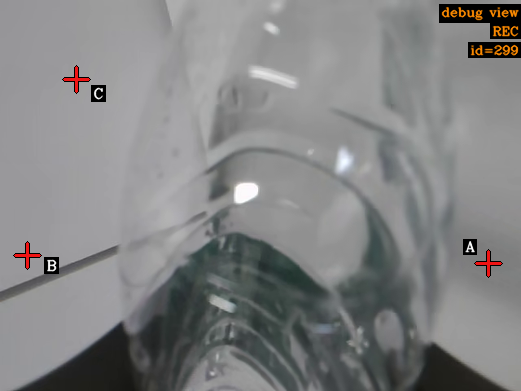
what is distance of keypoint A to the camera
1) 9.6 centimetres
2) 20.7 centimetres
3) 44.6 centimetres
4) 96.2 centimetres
2)
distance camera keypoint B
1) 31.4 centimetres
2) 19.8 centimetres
1)
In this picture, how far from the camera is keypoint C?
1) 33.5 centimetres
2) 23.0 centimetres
1)
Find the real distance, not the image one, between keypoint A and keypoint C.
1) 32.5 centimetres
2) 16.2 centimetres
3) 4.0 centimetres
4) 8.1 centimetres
1)
